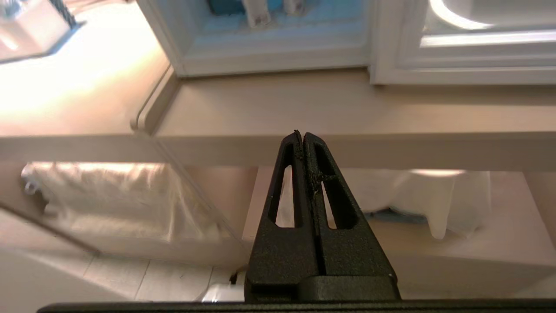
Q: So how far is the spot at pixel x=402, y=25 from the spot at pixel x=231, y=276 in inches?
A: 43.6
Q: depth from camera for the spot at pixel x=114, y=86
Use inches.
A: 23.4
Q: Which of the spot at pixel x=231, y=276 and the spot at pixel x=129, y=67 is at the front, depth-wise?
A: spot at pixel x=129, y=67
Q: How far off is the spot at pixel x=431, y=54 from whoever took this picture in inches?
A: 14.5
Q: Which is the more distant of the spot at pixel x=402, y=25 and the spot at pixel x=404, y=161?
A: spot at pixel x=404, y=161
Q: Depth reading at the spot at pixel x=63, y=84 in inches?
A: 25.4
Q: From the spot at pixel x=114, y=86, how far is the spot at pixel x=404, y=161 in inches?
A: 22.9
